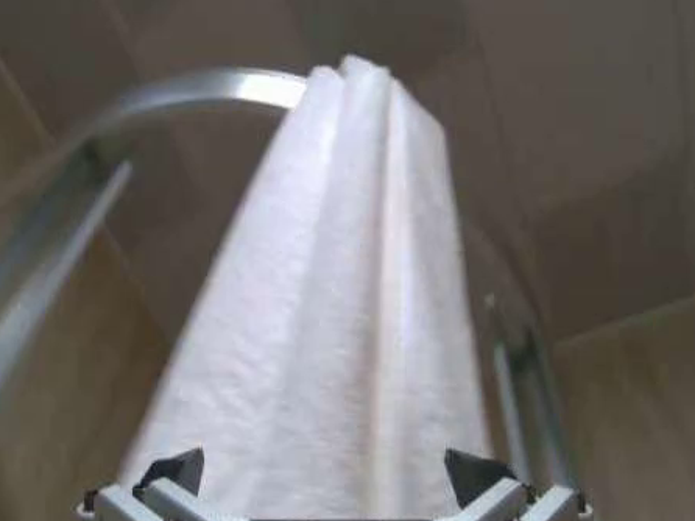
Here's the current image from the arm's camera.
- the point at 75,470 range from camera: 0.934 m
- estimated depth of the point at 455,106: 0.998 m
- shallower of the point at 83,420 and the point at 209,382: the point at 209,382
- depth to the point at 261,239: 0.353 m
- farther from camera (the point at 416,159 vs the point at 638,298): the point at 638,298
- line length the point at 83,420 to the point at 209,382: 0.882 m
